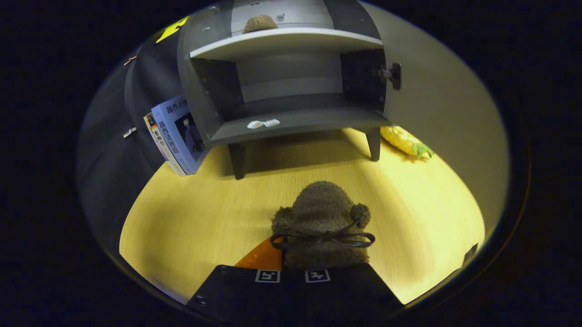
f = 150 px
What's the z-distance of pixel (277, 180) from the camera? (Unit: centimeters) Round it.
31
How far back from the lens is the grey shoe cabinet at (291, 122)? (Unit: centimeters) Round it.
25
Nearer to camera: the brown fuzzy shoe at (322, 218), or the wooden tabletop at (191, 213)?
brown fuzzy shoe
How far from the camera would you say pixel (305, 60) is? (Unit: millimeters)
362
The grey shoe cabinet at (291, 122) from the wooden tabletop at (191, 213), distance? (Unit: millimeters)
298
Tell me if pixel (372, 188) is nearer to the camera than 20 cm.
No.
